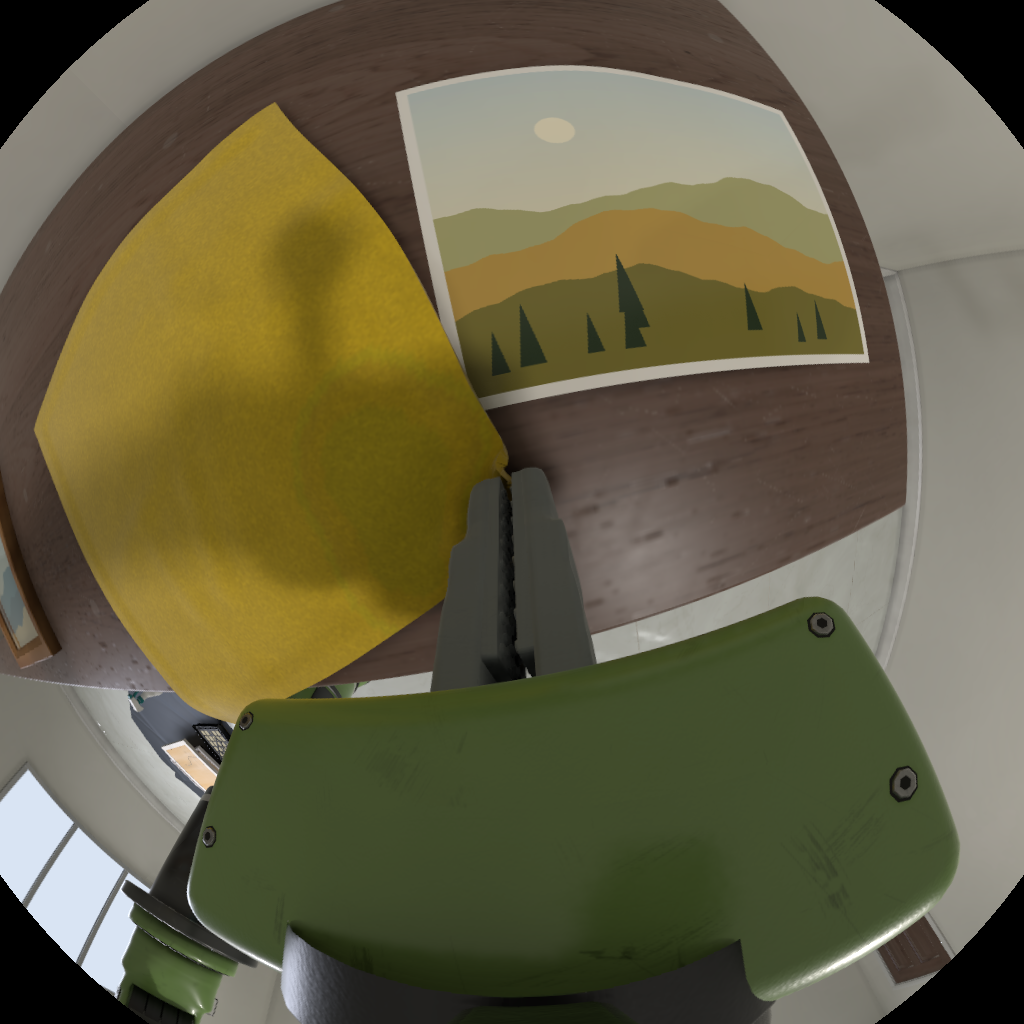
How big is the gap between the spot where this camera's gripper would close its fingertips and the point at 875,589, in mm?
1980

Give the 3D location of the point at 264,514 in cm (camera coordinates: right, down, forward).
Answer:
(-10.0, 0.1, 13.0)

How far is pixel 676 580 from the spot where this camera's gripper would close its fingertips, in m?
0.082

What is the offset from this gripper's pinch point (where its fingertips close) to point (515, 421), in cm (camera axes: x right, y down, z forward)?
(0.1, -1.8, -1.5)

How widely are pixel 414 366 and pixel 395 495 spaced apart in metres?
0.046

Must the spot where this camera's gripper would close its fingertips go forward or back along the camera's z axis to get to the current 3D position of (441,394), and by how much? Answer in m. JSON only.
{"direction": "back", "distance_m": 0.023}

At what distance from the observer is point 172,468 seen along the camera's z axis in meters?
0.122

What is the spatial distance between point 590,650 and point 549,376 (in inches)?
3.73

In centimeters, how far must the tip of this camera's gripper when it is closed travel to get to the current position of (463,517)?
2.7

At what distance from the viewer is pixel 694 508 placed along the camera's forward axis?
0.142 meters

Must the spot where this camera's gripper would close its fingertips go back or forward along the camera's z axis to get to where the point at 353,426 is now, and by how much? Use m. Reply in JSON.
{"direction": "back", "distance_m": 0.021}

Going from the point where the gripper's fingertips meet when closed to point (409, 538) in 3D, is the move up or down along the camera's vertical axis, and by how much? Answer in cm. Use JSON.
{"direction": "down", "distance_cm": 2.4}

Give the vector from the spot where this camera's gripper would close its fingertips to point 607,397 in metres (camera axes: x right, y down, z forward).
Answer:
(0.034, -0.028, -0.015)

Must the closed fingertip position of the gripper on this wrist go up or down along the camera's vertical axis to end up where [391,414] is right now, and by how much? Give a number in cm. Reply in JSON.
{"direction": "up", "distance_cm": 2.0}

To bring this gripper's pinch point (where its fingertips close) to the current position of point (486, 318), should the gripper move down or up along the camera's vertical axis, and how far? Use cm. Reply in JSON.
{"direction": "up", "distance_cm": 5.3}

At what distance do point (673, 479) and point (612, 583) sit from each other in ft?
0.159

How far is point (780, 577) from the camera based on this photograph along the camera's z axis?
42.15 inches

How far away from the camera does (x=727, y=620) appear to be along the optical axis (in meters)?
1.096

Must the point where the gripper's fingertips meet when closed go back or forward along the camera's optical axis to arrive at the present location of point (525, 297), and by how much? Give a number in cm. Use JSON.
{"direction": "back", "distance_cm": 2.8}

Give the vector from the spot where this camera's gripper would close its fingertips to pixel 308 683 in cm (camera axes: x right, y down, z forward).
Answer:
(-9.8, 9.6, 0.4)
